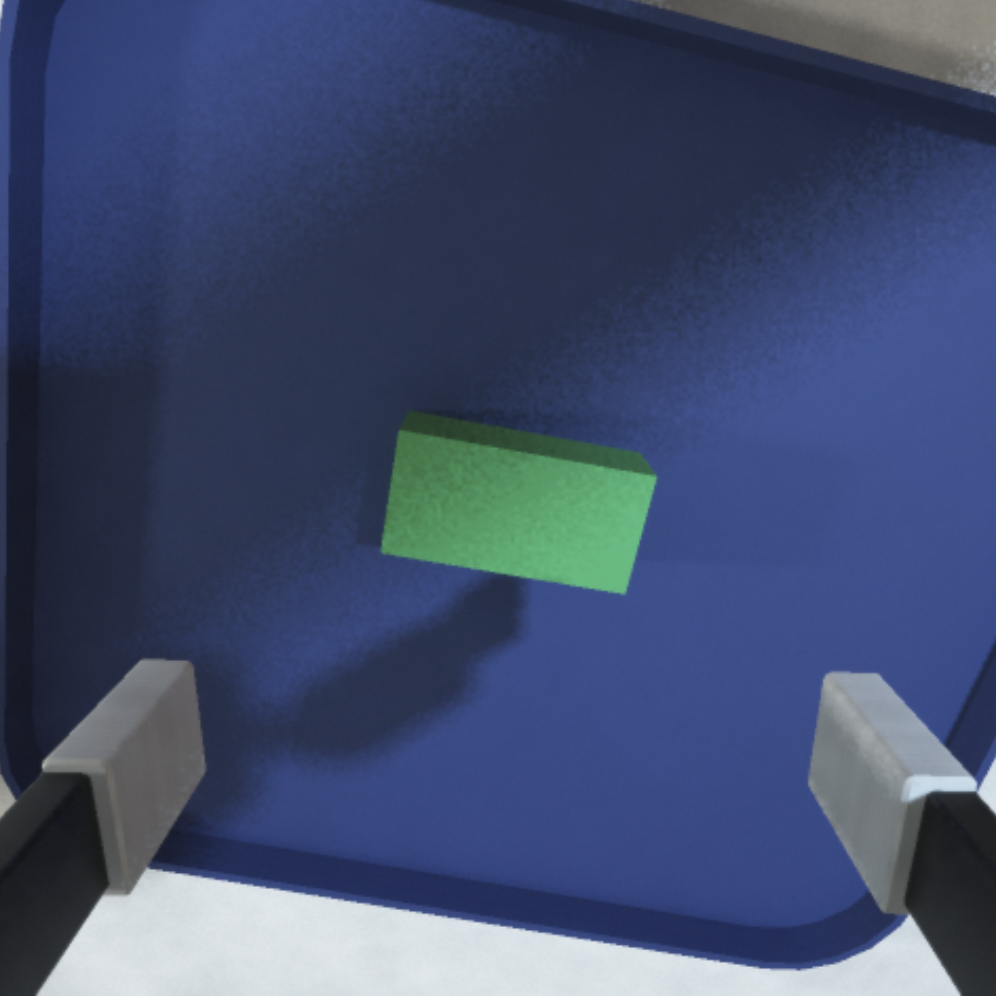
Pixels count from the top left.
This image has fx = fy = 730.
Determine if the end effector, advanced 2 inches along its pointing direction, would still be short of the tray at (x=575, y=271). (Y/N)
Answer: Y
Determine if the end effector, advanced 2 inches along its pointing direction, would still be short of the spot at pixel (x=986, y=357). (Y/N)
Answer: Y
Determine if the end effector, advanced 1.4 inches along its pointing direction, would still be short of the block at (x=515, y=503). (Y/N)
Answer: Y
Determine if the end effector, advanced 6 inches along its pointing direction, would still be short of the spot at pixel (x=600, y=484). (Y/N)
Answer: N
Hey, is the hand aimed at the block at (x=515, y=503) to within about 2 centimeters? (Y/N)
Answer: Y
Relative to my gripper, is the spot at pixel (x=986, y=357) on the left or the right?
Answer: right
